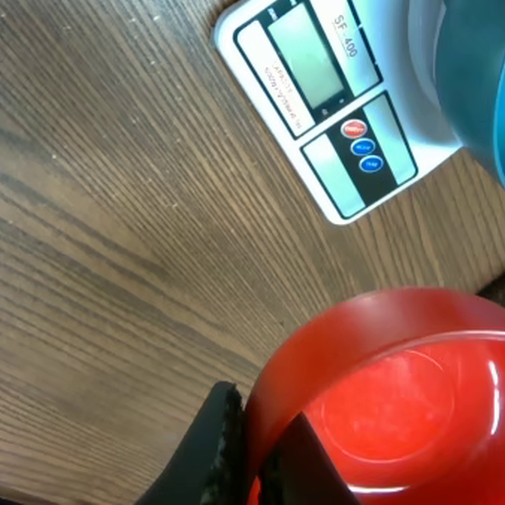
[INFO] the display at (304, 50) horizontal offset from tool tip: Right by 2.1 centimeters
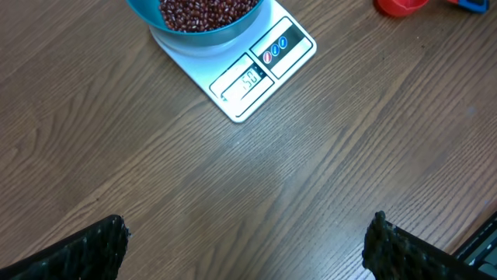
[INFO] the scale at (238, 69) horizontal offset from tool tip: Left by 1.4 centimeters
